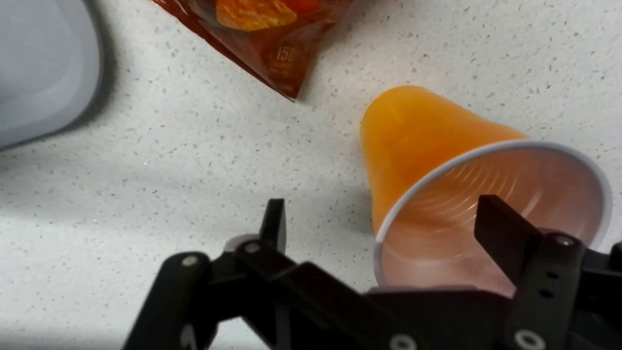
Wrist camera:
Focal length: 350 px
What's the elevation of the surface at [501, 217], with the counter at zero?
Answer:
approx. 11.4 cm
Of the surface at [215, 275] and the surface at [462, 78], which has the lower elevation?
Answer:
the surface at [462, 78]
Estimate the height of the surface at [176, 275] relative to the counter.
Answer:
approx. 14.4 cm
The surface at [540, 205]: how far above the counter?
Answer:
approx. 8.8 cm
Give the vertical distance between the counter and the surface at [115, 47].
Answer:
approx. 0.0 cm
